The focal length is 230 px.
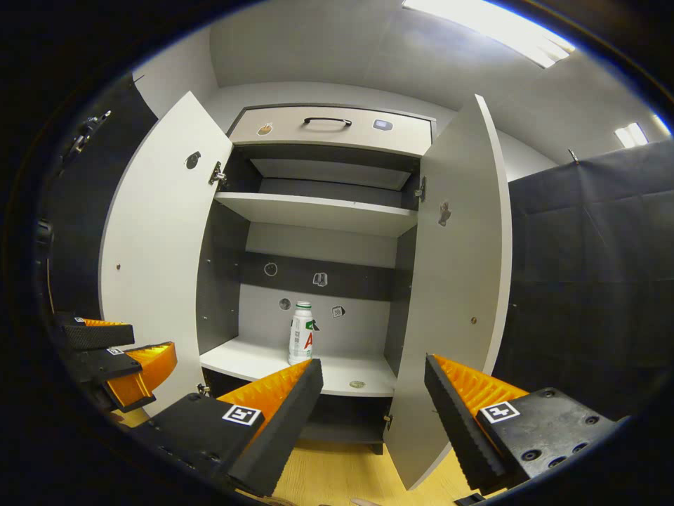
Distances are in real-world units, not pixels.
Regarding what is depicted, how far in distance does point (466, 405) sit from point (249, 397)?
0.107 meters

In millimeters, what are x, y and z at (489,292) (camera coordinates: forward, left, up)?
(185, -152, -45)

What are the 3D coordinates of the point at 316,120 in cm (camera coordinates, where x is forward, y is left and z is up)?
(46.7, 6.4, 37.0)

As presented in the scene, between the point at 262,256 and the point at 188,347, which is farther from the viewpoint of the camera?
the point at 262,256

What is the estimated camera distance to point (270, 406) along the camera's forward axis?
8.2 cm

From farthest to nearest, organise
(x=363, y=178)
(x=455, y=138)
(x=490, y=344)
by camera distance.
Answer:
(x=363, y=178), (x=455, y=138), (x=490, y=344)

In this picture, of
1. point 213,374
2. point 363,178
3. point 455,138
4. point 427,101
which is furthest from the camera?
point 427,101

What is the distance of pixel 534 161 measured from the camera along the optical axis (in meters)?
1.567

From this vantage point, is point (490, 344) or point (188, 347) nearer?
point (490, 344)

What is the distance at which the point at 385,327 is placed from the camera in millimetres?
649

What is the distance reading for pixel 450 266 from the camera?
28.1 cm

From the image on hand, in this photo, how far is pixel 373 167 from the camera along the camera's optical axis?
22.47 inches

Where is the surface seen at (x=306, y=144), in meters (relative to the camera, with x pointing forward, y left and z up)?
(0.473, 0.081, 0.289)

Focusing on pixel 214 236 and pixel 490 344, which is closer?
pixel 490 344

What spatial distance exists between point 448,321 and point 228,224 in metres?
0.580

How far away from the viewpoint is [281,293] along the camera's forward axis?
2.196 ft

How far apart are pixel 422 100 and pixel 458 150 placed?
2078 millimetres

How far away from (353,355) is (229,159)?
72.2 centimetres

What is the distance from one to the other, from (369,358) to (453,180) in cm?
59.8

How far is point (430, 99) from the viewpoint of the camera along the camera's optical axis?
1536 mm

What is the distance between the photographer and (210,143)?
376mm

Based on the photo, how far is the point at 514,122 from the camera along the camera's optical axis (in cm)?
139.9

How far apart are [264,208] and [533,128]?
272.4 cm
